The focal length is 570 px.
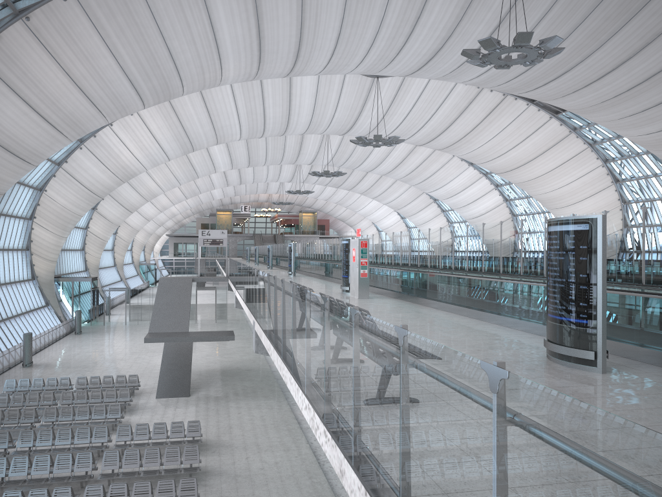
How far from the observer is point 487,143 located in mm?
49712

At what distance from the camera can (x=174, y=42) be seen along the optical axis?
999 inches

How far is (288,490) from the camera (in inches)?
606

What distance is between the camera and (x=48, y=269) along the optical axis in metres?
44.5

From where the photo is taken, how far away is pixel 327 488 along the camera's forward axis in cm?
1553

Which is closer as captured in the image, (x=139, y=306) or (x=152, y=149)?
(x=152, y=149)

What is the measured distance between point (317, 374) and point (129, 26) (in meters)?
22.8

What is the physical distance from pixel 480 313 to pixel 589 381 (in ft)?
18.5

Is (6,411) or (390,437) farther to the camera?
(6,411)

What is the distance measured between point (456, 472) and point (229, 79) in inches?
1218

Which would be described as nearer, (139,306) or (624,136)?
(624,136)

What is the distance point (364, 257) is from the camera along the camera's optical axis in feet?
57.0

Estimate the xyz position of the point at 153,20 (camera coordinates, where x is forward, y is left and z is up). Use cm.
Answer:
(2390, 740, 950)

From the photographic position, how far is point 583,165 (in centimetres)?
4908

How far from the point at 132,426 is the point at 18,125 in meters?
14.1

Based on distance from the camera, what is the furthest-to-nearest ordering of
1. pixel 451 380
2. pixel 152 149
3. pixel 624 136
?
1. pixel 152 149
2. pixel 624 136
3. pixel 451 380

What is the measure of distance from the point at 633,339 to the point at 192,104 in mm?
38105

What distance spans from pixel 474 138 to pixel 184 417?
119ft

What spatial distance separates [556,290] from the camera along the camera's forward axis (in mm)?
7374

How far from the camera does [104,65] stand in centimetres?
2482

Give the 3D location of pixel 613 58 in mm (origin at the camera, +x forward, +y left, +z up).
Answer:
(30225, -14911, 10003)

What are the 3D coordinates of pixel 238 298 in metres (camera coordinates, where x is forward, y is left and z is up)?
(19.46, 3.13, -1.68)

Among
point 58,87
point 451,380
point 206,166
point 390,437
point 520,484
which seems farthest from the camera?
point 206,166
